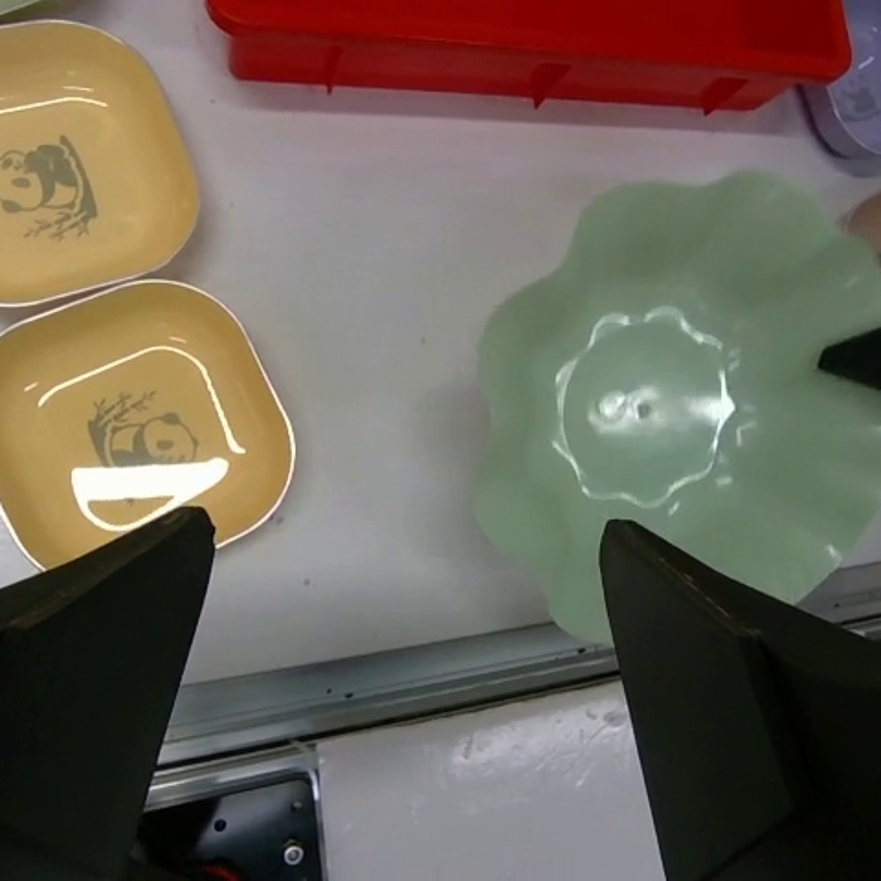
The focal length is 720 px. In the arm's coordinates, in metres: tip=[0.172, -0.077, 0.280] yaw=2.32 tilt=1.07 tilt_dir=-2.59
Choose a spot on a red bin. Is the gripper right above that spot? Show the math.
Red bin: at (711, 55)
Spot straight below the gripper: (263, 546)
Offset right in the image ≈ 0.255 m
Offset up in the image ≈ 0.308 m
Image right, in the arm's axes = (cos(yaw), sin(yaw)) = (cos(2.32), sin(2.32)) = (-0.681, 0.732)
Image up, in the arm's axes = (-sin(yaw), cos(yaw)) = (-0.732, -0.681)
Move = offset right × image right + offset up × image up = 0.255 × (-0.681, 0.732) + 0.308 × (-0.732, -0.681) = (-0.399, -0.023) m
Goal = tip + move = (0.172, -0.077) + (-0.399, -0.023) = (-0.227, -0.100) m
Distance to move = √((-0.399)² + (-0.023)²) = 0.400 m
Lined up (within 0.02 m)? 0.400 ≥ 0.02, so no
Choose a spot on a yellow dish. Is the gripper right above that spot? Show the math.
Yellow dish: at (30, 160)
Spot straight below the gripper: (263, 546)
Offset right in the image ≈ -0.133 m
Offset up in the image ≈ 0.206 m
Image right, in the arm's axes = (cos(yaw), sin(yaw)) = (cos(2.32), sin(2.32)) = (-0.681, 0.732)
Image up, in the arm's axes = (-sin(yaw), cos(yaw)) = (-0.732, -0.681)
Move = offset right × image right + offset up × image up = -0.133 × (-0.681, 0.732) + 0.206 × (-0.732, -0.681) = (-0.060, -0.238) m
Goal = tip + move = (0.172, -0.077) + (-0.060, -0.238) = (0.112, -0.315) m
Distance to move = √((-0.060)² + (-0.238)²) = 0.245 m
Lined up (within 0.02 m)? 0.245 ≥ 0.02, so no
